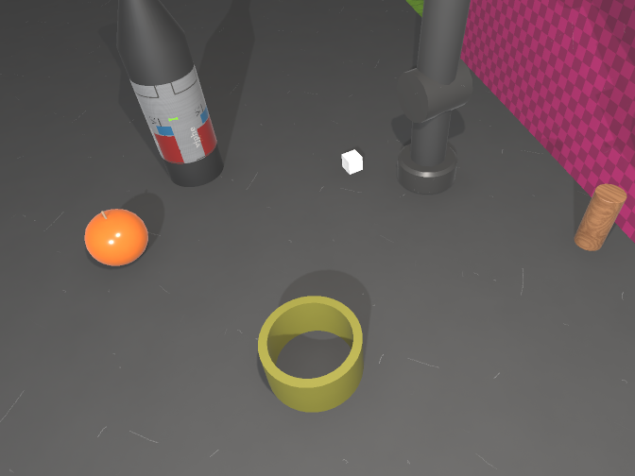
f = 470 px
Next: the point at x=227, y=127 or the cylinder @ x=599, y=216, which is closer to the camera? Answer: cylinder @ x=599, y=216
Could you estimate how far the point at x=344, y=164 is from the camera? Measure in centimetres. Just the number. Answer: 64.4
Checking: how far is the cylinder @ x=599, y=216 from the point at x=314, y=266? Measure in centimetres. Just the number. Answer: 30.6
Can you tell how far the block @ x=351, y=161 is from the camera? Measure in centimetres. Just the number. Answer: 62.7
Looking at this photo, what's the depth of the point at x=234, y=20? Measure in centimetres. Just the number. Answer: 102.9
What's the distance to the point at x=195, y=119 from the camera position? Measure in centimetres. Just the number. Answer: 59.0
